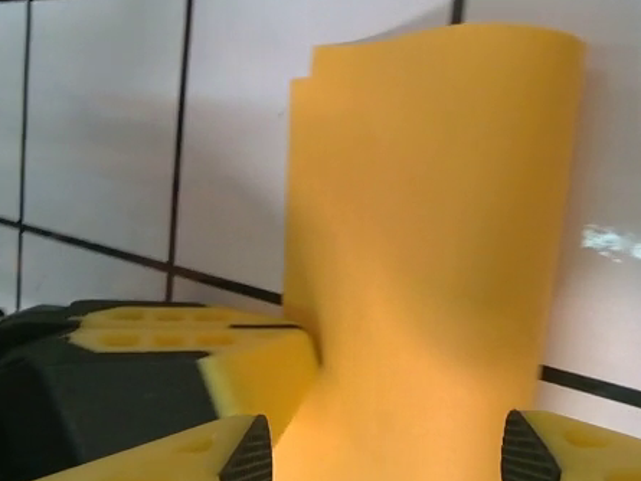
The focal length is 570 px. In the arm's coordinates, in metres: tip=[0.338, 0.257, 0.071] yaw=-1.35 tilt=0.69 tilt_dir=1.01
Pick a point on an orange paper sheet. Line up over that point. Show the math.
Orange paper sheet: at (431, 138)
Where the gripper would land: (497, 372)
Offset right in the image ≈ -0.015 m
Offset up in the image ≈ 0.058 m
Image right, in the arm's axes = (cos(yaw), sin(yaw)) = (cos(-1.35), sin(-1.35)) = (0.219, -0.976)
Image up, in the arm's axes = (-sin(yaw), cos(yaw)) = (0.976, 0.219)
Move = offset right × image right + offset up × image up = -0.015 × (0.219, -0.976) + 0.058 × (0.976, 0.219) = (0.053, 0.027) m
Goal = tip + move = (0.338, 0.257) + (0.053, 0.027) = (0.391, 0.284) m
Distance to move = √(0.053² + 0.027²) = 0.059 m
Lined up before the move (within 0.02 m)? 0.059 ≥ 0.02, so no
